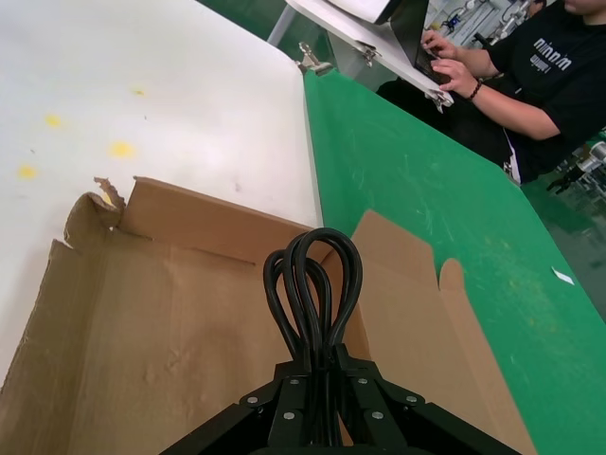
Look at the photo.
Give a pixel on the box floor, and its distance along the optical axis in m.
(160,351), 0.240 m
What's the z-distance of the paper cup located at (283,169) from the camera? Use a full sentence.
I can't answer that: there isn't a paper cup in the photo.
Tell me the distance from the viewpoint to point (549,439). Use a full sentence.
Relative to the camera, point (549,439) sits at a depth of 0.375 m.
